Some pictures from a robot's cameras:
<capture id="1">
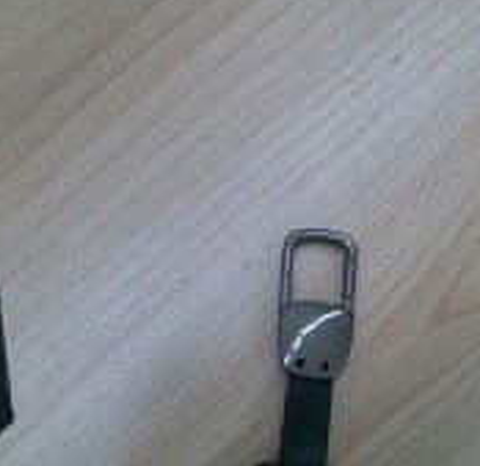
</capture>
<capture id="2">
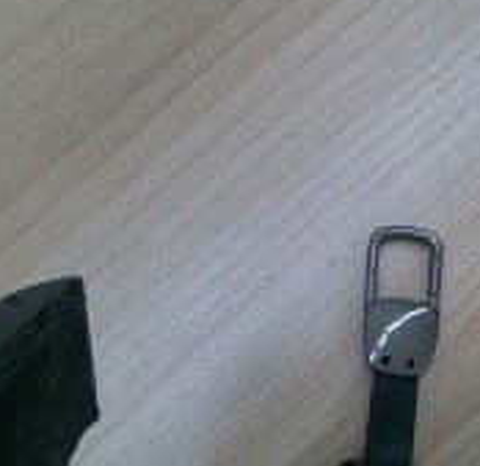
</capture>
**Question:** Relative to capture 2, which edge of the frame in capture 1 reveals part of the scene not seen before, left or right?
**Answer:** right

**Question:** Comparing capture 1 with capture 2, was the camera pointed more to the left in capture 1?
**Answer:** no

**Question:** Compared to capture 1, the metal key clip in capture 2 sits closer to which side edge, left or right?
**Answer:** right

